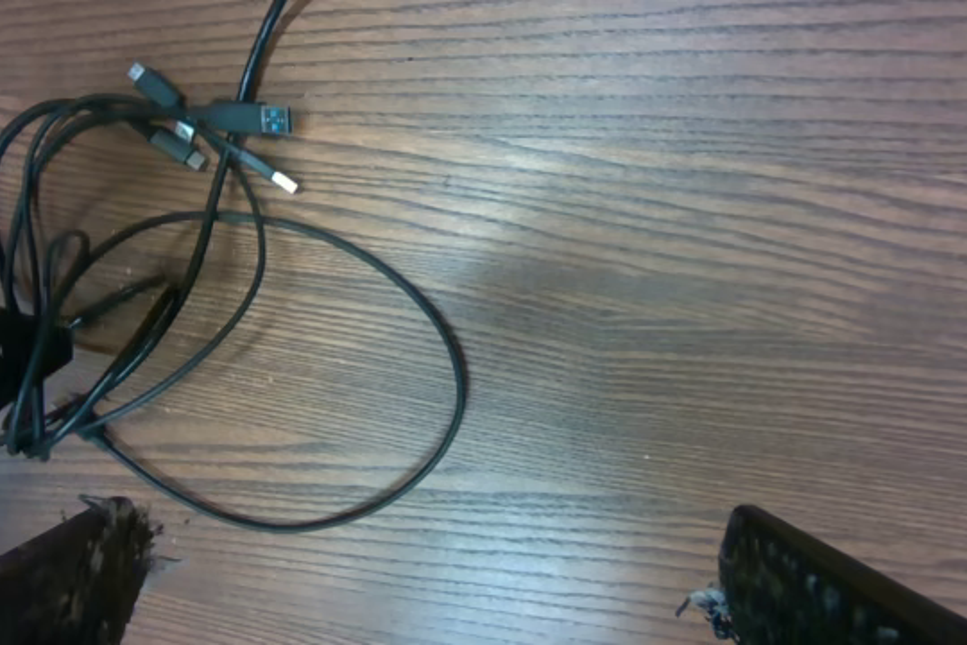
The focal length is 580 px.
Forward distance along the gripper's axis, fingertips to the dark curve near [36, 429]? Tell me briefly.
Approximately 5.3 inches.
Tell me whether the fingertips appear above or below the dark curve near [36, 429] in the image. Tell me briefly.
The fingertips appear below the dark curve near [36, 429] in the image.
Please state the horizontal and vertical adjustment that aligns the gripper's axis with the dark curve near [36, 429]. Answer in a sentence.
You'd move 7.0 inches to the left and 3.0 inches down.
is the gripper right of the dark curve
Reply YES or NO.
YES
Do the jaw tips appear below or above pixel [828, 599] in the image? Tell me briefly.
In the image, the jaw tips are above pixel [828, 599].
